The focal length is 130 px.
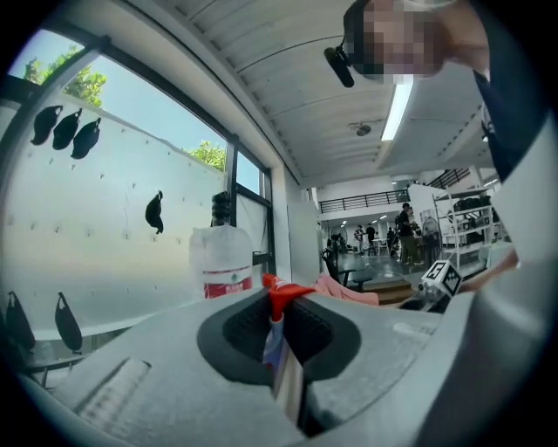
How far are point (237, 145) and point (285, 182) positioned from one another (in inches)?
39.85

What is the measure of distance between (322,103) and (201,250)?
198.7 centimetres

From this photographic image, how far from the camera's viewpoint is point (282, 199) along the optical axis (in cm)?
209.6

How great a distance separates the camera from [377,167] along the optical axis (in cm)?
242.0

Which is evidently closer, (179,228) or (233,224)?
(179,228)

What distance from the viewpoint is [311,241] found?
181.4 cm

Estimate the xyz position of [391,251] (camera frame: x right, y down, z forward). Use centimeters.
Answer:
(400.0, 105.4, 357.2)

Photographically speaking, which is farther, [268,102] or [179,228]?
[268,102]

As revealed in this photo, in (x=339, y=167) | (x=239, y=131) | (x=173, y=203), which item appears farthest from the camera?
(x=339, y=167)

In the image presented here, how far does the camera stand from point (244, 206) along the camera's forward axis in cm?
155.8

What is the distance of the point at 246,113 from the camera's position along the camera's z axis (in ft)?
3.972

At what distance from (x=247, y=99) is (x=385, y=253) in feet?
18.594

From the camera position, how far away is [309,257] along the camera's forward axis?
1.789m

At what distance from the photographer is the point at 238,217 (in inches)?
56.28

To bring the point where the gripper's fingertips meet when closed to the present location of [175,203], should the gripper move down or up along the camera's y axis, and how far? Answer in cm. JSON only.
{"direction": "up", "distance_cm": 18.0}

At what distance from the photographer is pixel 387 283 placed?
6.951 feet

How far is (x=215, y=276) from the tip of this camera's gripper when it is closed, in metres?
0.387

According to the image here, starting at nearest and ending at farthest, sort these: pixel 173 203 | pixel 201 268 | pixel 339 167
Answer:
pixel 201 268 → pixel 173 203 → pixel 339 167

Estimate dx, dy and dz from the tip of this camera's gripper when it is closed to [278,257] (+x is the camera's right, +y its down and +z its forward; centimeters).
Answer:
(4.6, 50.3, 187.8)

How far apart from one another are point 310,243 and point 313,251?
117mm

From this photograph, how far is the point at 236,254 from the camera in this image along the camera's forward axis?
1.530ft

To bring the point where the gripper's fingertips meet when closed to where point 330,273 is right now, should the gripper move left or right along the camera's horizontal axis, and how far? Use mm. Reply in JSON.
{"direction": "right", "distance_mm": 764}

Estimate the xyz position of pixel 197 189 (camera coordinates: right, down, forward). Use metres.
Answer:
(-0.663, -0.275, 1.016)

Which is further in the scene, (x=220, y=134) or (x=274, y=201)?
(x=274, y=201)

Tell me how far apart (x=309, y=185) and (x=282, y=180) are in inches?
51.65

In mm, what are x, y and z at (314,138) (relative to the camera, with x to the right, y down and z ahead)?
(654, -1380, 1933)

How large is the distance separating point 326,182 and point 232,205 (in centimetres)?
256.5
